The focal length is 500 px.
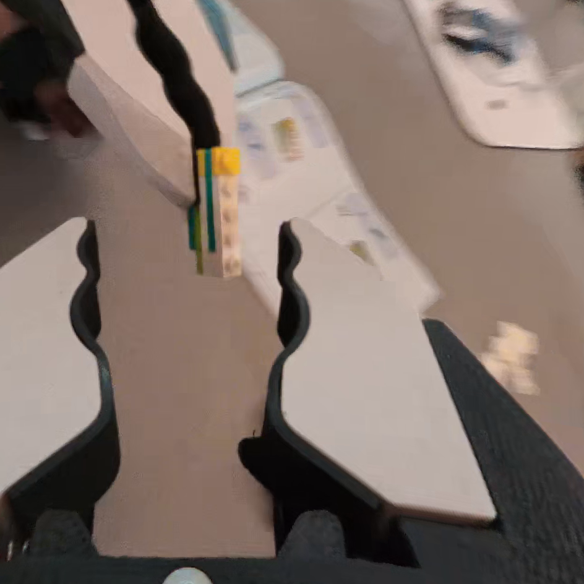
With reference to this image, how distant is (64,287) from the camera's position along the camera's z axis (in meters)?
0.093

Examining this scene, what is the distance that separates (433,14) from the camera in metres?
0.516

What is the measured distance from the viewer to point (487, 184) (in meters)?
0.467

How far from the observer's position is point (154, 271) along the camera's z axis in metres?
0.258

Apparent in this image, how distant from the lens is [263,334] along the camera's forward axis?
0.938 ft

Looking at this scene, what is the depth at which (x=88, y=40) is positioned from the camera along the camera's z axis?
0.454 ft
